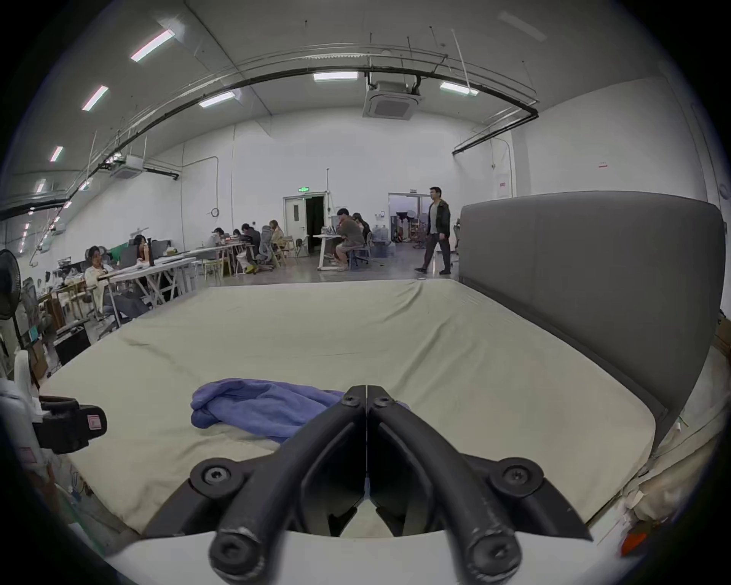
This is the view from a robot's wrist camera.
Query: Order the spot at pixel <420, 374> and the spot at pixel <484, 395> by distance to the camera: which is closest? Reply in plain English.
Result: The spot at pixel <484, 395>, it seems.
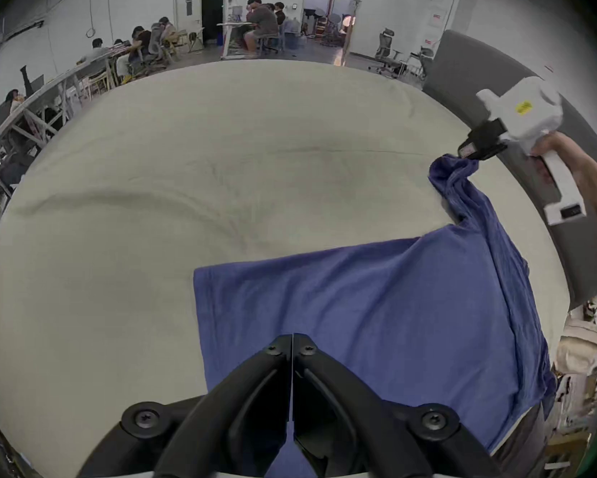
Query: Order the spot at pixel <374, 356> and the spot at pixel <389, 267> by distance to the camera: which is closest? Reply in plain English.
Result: The spot at pixel <374, 356>, it seems.
